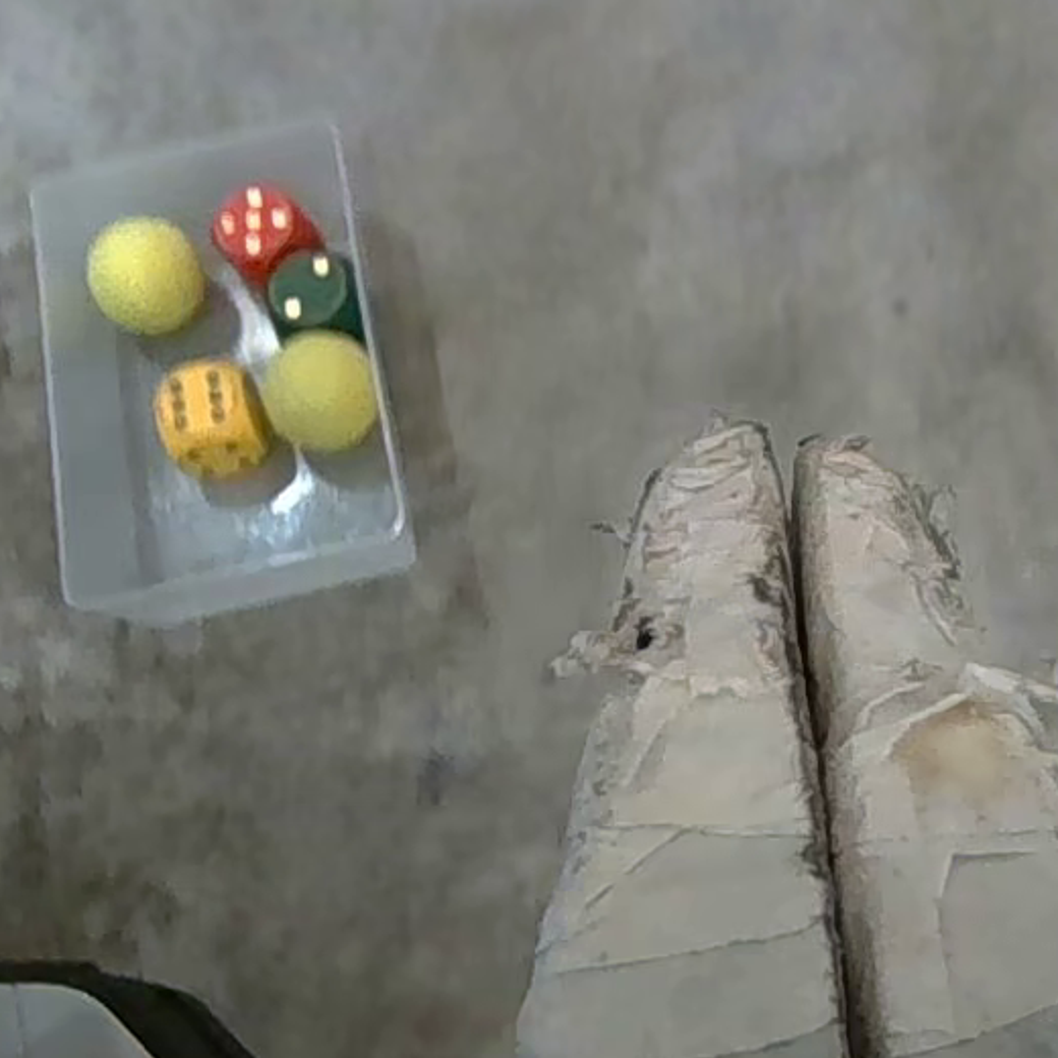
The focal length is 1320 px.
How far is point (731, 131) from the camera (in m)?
0.821
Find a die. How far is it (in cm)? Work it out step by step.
Position in the image: (208, 414)
Edge pixels: (189, 363), (229, 476)
Apparent span = sqrt((229 - 189)^2 + (476 - 363)^2) = 120 px
True span: about 6.5 cm
Depth = focal length * true span / apparent span = 1320 * 6.5 / 120 = 71.5 cm
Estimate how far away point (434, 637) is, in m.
0.727
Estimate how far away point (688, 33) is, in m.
0.847
